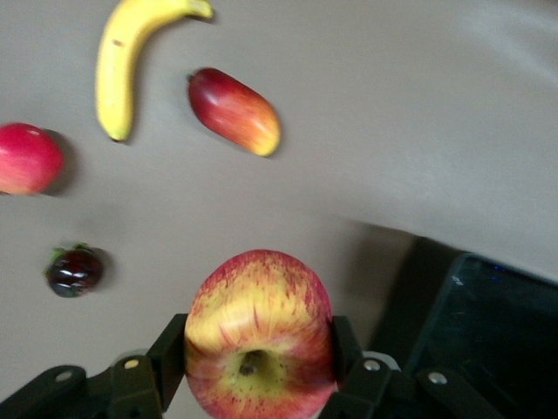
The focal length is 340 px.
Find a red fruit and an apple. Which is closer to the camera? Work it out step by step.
Red fruit: pixel (31, 161), depth ≈ 36.1 cm
Apple: pixel (258, 342), depth ≈ 12.7 cm
Comparison: 12.7 < 36.1
Answer: apple
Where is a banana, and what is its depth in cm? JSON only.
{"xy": [134, 19], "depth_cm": 36.5}
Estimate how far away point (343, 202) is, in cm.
45.1
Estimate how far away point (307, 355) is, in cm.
13.0
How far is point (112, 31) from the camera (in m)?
0.36
